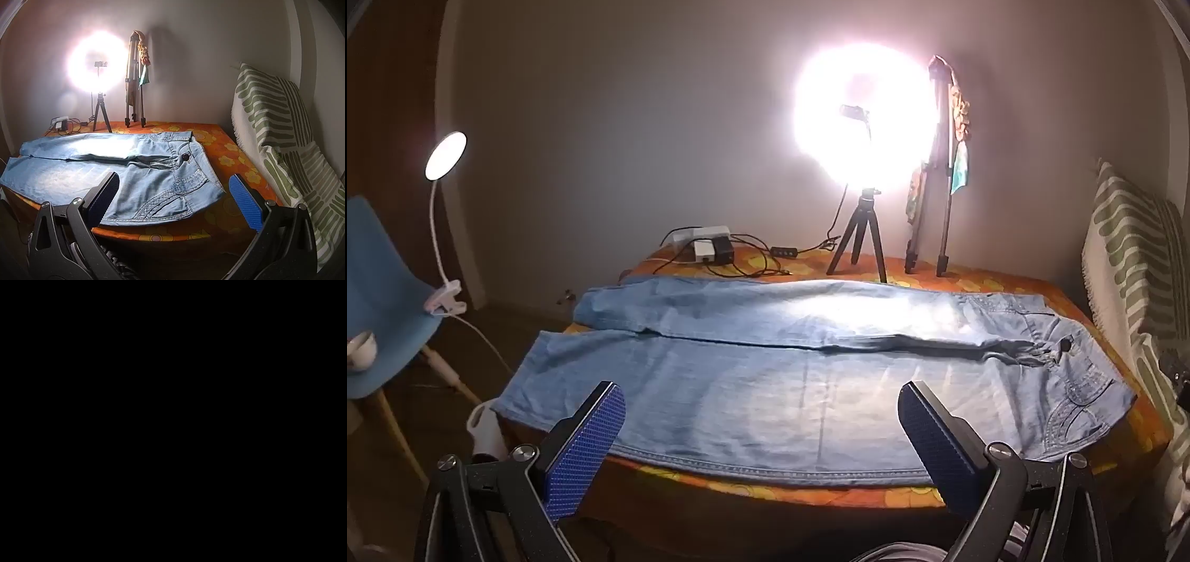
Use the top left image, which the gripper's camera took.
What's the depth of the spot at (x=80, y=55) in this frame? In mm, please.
approximately 531 mm
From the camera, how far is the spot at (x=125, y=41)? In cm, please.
approximately 53.9 cm
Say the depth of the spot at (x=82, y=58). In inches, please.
approximately 21.3 in
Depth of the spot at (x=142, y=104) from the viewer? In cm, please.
approximately 63.9 cm
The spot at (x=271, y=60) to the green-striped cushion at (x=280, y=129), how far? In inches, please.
approximately 20.2 in
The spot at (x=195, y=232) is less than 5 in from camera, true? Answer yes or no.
no
